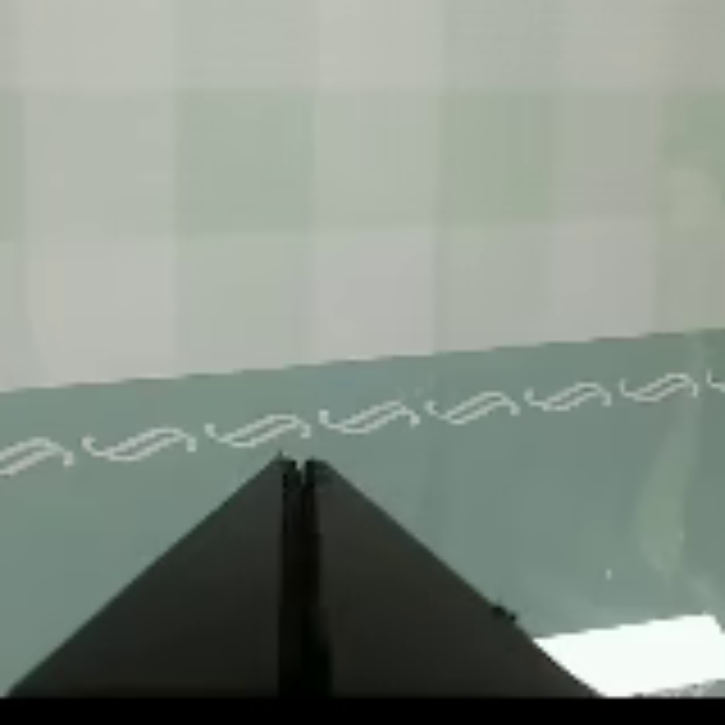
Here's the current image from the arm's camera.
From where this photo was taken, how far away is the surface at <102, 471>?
30.4 centimetres
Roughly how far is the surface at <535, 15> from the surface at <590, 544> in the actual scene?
17.5 centimetres
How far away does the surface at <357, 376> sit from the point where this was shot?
32.8 centimetres
